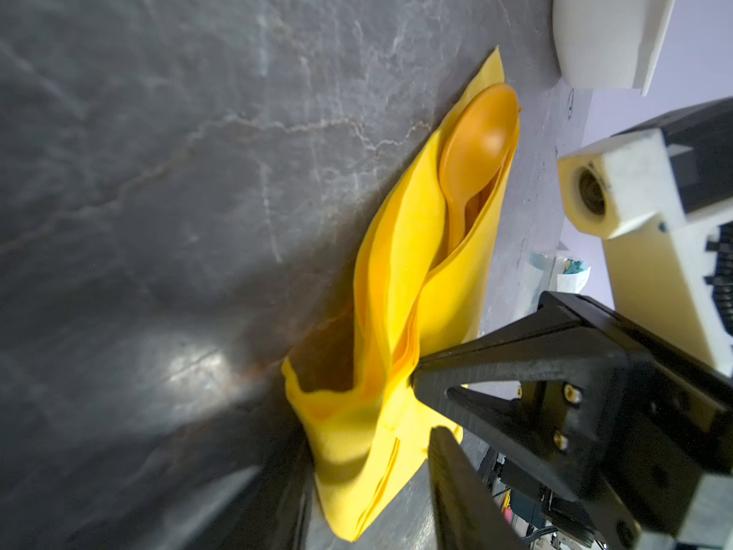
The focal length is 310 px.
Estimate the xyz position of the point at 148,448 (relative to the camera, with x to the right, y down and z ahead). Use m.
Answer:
(-0.042, 0.031, 0.061)

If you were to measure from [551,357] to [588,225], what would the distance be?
52mm

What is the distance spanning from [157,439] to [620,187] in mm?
148

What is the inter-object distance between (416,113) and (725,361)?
13.5 cm

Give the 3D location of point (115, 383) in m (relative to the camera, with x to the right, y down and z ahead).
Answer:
(-0.043, 0.018, 0.054)

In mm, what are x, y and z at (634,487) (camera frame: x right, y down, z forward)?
(100, 74, 117)

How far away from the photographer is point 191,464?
6.9 cm

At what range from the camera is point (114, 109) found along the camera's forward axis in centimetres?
4.6

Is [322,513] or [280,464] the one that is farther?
[322,513]

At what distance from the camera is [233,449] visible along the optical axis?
77 mm

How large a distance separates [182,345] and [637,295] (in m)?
0.169

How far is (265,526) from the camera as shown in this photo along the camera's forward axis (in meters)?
0.067

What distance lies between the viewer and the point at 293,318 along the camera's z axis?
8.4 cm

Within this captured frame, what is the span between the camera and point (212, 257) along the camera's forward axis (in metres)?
0.063

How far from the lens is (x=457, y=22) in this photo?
0.119 metres

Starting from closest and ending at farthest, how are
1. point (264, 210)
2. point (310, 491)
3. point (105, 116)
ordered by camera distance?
point (105, 116) → point (264, 210) → point (310, 491)

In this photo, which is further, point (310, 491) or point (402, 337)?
point (402, 337)

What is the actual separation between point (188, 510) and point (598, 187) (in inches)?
6.26

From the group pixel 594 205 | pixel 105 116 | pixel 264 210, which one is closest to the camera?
pixel 105 116

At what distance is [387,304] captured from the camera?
10.4 cm

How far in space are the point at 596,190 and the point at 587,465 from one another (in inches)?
4.03

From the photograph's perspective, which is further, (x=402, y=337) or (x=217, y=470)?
(x=402, y=337)

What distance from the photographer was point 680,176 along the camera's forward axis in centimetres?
10.4
